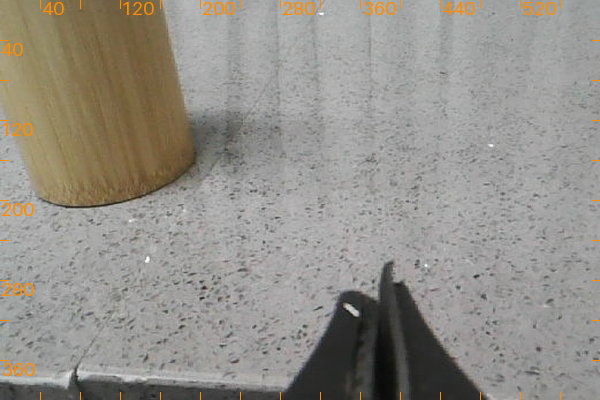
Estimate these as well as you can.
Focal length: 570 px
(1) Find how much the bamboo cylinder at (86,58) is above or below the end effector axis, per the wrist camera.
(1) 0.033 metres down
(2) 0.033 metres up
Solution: 2
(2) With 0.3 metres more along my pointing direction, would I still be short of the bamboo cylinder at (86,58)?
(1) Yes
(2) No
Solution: 2
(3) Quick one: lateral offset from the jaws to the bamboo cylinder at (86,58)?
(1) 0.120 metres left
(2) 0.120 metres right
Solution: 1
